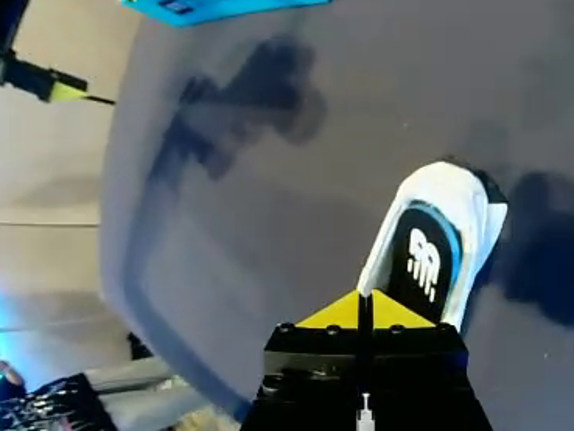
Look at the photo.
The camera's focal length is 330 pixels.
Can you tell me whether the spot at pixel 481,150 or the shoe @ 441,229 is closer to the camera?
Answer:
That's the shoe @ 441,229.
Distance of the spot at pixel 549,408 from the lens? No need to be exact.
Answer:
211 millimetres or so.
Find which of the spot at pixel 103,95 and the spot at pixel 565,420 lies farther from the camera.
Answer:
Probably the spot at pixel 103,95.
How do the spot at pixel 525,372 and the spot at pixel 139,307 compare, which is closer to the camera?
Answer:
Closer: the spot at pixel 525,372
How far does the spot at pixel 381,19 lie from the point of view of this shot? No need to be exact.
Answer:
Looks like 300 millimetres.
